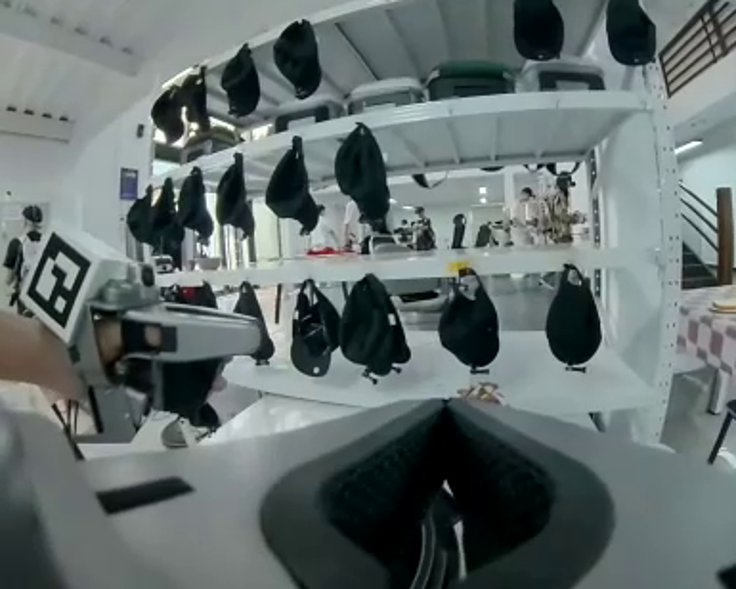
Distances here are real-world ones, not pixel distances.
d(pixel [220, 71], pixel [285, 161]) - 26 in.
lens-to-pixel [601, 251] distance - 22 in.
distance camera to pixel [308, 364] - 36 in.
dist pixel [308, 364] to pixel [387, 136] - 29 in.
lens-to-pixel [387, 136] distance - 33 in.
est. distance pixel [266, 379] to pixel [601, 251] - 44 in.
farther object (pixel [220, 71] | pixel [285, 161]) - Pixel [220, 71].
viewer distance to pixel [266, 379] - 41 in.
